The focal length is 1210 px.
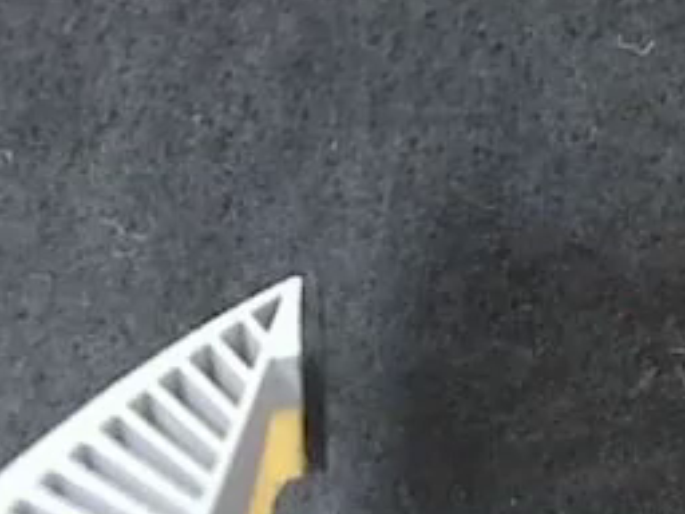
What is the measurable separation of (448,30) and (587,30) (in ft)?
0.05

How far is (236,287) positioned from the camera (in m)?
0.15

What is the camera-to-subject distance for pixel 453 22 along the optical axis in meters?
0.14

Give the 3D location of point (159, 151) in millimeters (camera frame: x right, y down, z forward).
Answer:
(-22, -13, 147)

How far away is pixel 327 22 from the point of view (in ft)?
0.47

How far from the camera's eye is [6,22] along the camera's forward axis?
14.9cm

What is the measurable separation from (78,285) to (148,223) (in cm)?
1.1

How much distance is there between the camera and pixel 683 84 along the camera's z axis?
0.455 ft

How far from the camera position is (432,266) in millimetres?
143

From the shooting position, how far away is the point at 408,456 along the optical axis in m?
0.14

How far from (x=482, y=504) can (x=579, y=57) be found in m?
0.05

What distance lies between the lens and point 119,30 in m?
0.15

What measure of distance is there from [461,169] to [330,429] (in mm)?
34

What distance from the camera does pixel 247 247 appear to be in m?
0.15

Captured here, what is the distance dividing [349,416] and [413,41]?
4.5cm

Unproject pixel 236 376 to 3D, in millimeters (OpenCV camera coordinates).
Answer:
(-10, 11, 117)

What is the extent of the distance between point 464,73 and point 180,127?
0.04 metres

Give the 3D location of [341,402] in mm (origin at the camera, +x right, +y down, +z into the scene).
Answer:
(0, 17, 145)
